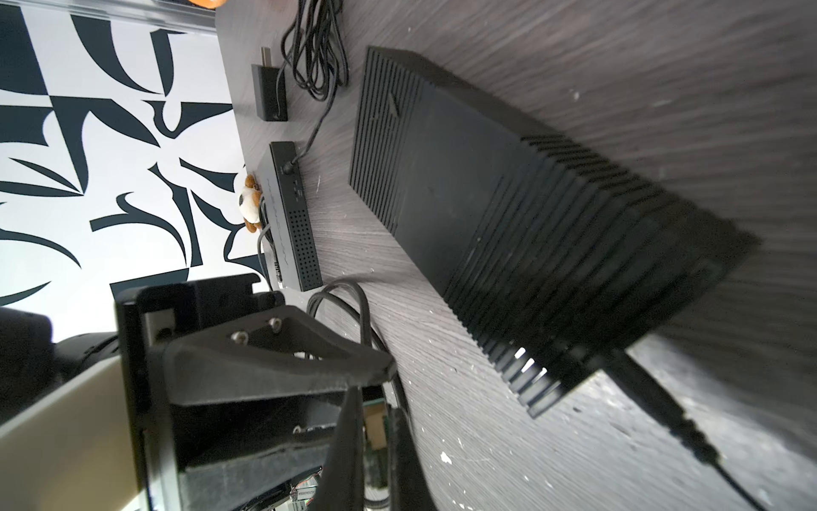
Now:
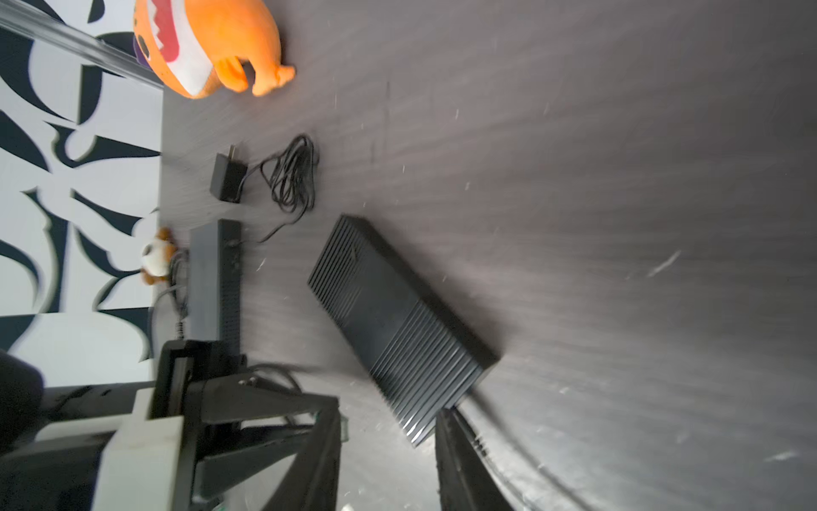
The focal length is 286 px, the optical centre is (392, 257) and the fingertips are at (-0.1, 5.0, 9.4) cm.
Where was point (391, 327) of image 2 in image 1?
[468, 215]
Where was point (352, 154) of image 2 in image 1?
out of view
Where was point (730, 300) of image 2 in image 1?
out of view
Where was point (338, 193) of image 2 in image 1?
[372, 36]
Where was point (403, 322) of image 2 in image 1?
[491, 197]
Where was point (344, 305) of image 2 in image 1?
[395, 201]
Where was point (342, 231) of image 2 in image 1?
[373, 74]
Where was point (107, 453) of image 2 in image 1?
out of view
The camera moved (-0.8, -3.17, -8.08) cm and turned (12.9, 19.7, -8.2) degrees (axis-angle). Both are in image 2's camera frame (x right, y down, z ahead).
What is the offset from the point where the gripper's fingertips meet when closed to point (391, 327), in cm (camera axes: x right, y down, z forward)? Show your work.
Same point in image 1: (468, 215)
Lens distortion: small, but non-square pixels can throw off triangulation
Estimated depth ≈ 18.4 cm
Right of the camera ≈ -0.1 cm
Down from the camera ≈ 4.2 cm
Offset = (right, down, depth) - fingertips = (-0.1, 4.2, 18.4) - (-0.1, 5.0, 9.4) = (0.0, -0.8, 9.0) cm
Is that point where the fingertips would close? no
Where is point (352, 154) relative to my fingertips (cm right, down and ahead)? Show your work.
Same point in image 1: out of view, so can't triangulate
Estimated depth ≈ 24.9 cm
Right of the camera ≈ -3.5 cm
Down from the camera ≈ -8.4 cm
Offset = (right, down, depth) - fingertips = (-3.5, -8.4, 24.9) - (-0.1, 5.0, 9.4) = (-3.4, -13.4, 15.5) cm
Is that point where the fingertips would close? no
